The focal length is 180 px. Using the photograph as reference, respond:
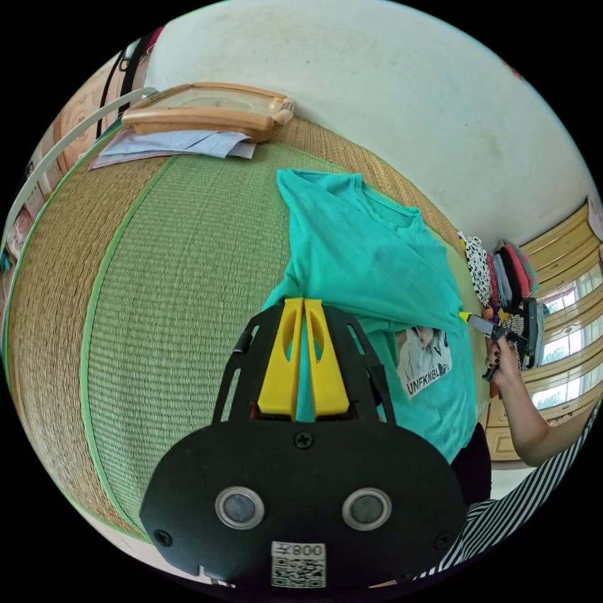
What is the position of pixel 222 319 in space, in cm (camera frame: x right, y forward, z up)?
(-9.2, 18.3, -1.3)

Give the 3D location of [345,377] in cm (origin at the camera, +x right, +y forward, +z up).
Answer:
(1.8, 7.3, -3.1)

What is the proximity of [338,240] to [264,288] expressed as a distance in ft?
0.440

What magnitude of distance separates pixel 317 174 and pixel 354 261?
0.726 ft

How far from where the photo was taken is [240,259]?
0.209m

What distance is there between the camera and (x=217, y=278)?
0.190 m

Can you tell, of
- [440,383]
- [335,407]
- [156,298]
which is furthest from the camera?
[440,383]

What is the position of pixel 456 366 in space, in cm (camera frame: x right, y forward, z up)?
(40.9, 35.6, -16.0)

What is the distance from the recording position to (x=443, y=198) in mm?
667

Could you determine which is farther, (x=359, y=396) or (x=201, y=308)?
(x=201, y=308)

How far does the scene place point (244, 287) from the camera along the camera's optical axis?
0.203m

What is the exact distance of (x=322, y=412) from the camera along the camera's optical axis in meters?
0.061

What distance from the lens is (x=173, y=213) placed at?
181 millimetres

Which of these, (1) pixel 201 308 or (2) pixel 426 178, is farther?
(2) pixel 426 178

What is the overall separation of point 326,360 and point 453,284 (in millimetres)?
621

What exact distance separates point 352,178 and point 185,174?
34.1 centimetres

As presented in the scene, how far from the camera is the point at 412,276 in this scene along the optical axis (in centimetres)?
32.8

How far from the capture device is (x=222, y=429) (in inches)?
1.87

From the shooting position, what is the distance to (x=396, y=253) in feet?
1.057

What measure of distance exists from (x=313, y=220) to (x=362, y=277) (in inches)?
4.49

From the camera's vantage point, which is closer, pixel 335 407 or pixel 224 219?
pixel 335 407

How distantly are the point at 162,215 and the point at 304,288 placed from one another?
22.3 centimetres

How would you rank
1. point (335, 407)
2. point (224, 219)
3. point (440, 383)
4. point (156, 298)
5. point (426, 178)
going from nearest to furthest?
point (335, 407) → point (156, 298) → point (224, 219) → point (440, 383) → point (426, 178)
